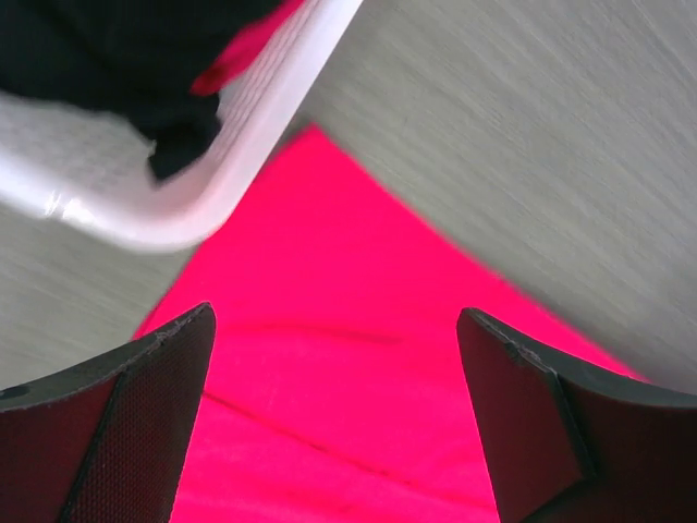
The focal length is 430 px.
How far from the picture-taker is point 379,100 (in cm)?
30.1

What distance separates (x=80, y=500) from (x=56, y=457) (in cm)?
1.2

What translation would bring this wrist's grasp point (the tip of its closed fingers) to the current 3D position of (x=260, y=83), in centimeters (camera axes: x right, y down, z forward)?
(-3.7, -9.9, 4.2)

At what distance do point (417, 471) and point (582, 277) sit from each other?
0.770 feet

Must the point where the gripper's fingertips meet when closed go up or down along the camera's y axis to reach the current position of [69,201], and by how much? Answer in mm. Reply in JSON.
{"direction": "up", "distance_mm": 44}

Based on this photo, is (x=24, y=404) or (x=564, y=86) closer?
(x=24, y=404)

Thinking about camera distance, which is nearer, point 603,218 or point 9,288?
point 9,288

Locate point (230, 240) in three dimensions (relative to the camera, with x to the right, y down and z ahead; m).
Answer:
(-0.083, -0.016, 0.298)

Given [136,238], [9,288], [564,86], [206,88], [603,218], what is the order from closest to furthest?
1. [136,238]
2. [206,88]
3. [9,288]
4. [564,86]
5. [603,218]

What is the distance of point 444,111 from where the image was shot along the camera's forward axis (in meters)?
0.315

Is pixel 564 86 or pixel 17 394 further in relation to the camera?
pixel 564 86

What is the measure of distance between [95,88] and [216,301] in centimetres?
15.8

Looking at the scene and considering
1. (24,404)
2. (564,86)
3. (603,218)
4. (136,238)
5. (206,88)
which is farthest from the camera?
(603,218)

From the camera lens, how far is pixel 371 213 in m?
0.320

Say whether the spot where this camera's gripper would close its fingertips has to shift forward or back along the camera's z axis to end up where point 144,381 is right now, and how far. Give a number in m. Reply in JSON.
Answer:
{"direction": "back", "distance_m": 0.054}

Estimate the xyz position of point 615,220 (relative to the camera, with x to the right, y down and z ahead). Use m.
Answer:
(0.241, -0.039, 0.383)

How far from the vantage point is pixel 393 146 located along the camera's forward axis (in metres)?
0.312

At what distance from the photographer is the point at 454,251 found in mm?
347

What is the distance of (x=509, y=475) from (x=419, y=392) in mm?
275

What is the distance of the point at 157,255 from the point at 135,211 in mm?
111

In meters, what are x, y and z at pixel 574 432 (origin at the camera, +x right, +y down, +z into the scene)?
(0.041, 0.030, 0.077)

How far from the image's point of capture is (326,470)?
368 mm

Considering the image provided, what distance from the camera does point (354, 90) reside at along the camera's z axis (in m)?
0.294

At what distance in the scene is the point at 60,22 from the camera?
0.178 m

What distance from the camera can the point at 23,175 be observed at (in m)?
0.169

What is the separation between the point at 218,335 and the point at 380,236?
141 mm

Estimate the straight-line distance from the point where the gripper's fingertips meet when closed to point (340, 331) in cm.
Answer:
19.2
